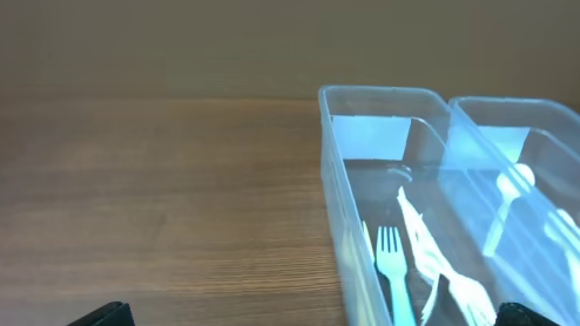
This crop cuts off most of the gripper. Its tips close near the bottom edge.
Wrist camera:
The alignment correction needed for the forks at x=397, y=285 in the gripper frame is 67 millimeters to the right and 142 millimeters down.
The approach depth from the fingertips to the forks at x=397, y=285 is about 178 millimeters.
